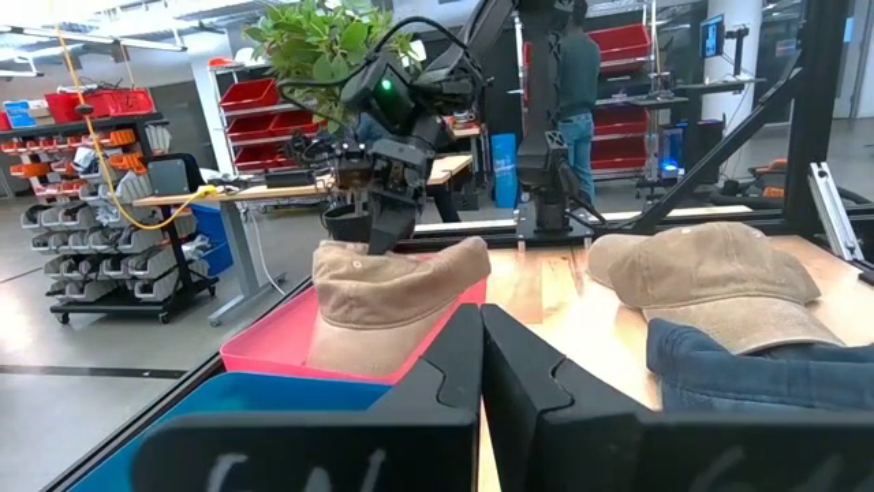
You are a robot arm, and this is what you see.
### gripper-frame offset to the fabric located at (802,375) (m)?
Right by 0.22 metres, down by 0.11 metres and forward by 0.14 metres

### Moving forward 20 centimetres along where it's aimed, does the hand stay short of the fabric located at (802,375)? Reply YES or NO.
NO

